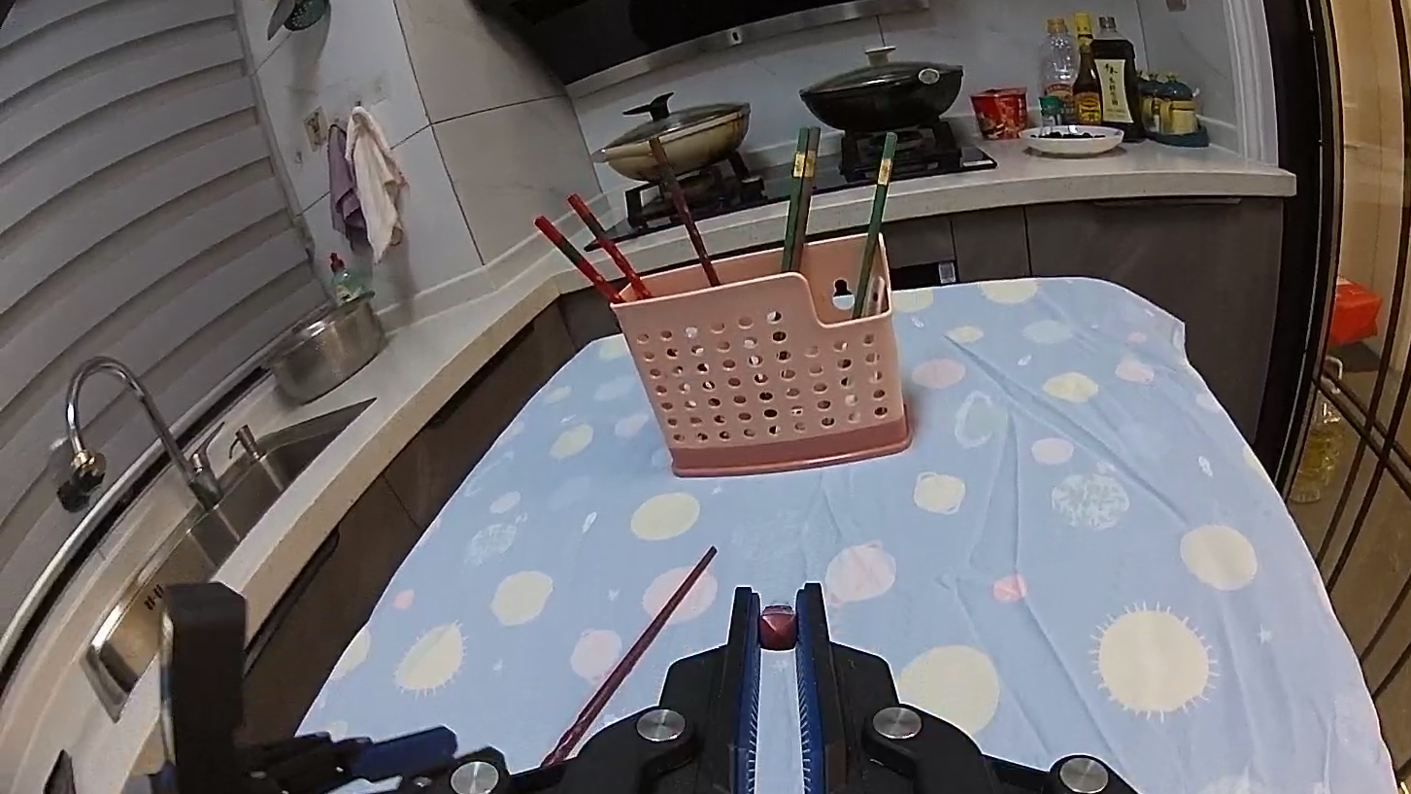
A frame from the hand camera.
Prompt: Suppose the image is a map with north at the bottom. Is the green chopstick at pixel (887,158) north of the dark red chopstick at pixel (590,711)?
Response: no

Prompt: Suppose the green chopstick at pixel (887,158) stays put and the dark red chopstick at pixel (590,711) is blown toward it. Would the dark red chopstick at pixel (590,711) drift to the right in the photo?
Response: yes

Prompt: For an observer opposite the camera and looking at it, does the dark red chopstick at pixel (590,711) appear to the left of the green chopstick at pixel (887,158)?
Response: no

